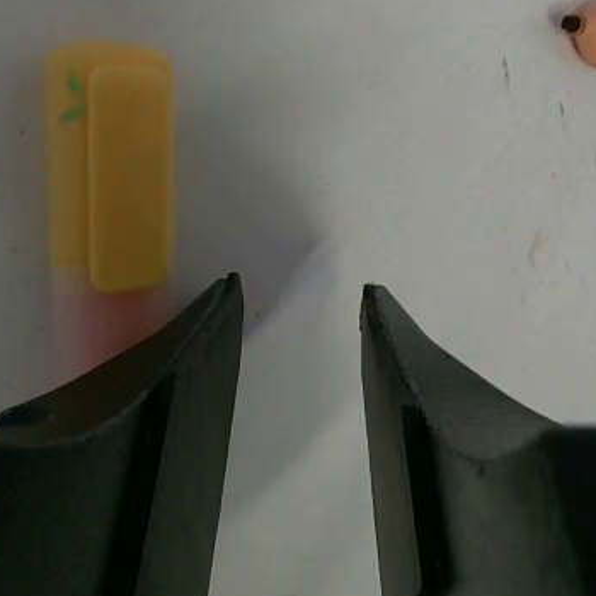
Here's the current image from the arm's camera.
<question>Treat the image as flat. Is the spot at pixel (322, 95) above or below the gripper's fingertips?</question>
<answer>above</answer>
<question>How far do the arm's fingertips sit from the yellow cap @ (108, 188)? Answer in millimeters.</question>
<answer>51</answer>
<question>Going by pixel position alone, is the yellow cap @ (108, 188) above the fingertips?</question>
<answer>yes</answer>
